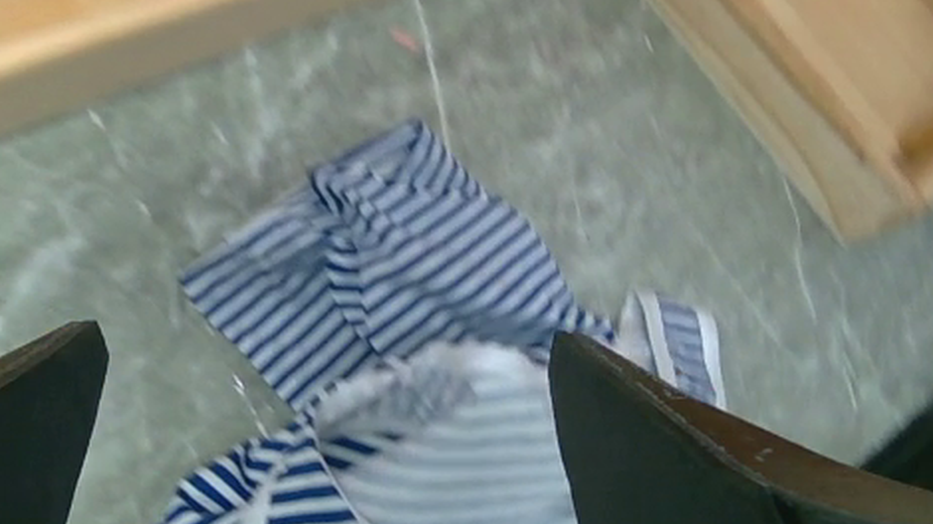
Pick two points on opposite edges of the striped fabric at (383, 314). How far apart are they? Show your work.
Physical size: about 14.9 cm
Edges: (282, 395), (515, 212)
Apparent size = sqrt((515 - 282)^2 + (395 - 212)^2) = 296 px
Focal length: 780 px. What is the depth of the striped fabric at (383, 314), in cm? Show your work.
Depth = focal length * physical size / apparent size = 780 * 14.9 / 296 = 39.3 cm
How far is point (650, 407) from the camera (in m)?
0.101
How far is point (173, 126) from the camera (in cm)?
40.7
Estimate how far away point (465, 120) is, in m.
0.451
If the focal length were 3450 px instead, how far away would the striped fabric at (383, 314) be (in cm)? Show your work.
Depth = focal length * physical size / apparent size = 3450 * 14.9 / 296 = 173.7 cm
